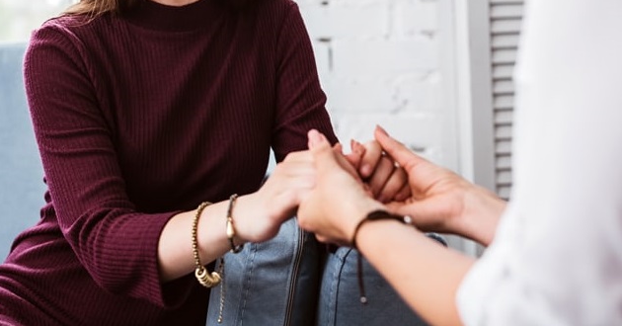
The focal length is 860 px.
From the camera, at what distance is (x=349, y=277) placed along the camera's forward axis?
3.75ft

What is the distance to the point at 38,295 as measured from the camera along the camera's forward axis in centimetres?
120

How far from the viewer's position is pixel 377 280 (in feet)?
3.76

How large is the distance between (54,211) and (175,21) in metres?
0.33

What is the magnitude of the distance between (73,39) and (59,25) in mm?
36

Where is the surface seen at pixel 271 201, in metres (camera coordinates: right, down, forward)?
(-0.05, 0.04, 0.97)

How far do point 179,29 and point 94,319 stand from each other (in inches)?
17.3

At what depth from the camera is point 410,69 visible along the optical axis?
5.61ft

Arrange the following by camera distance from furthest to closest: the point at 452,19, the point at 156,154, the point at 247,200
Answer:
the point at 452,19
the point at 156,154
the point at 247,200

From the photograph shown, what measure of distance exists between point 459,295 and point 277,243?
0.58 meters

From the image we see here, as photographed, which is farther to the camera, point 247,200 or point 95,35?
point 95,35

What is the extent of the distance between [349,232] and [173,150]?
51 centimetres

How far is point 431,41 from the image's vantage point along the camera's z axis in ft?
5.59

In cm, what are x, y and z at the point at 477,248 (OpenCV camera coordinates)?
(33, 17, 171)

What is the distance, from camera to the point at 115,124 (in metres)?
1.22

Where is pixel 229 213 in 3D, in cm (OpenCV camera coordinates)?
(-10, 6, 103)

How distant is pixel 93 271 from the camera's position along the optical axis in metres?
1.12

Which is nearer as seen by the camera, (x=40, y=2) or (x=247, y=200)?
(x=247, y=200)

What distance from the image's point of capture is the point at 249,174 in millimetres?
1284

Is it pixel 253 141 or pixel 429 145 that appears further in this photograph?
pixel 429 145

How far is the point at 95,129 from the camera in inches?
45.4

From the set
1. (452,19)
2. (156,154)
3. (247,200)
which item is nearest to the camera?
(247,200)

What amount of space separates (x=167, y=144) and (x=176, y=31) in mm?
177
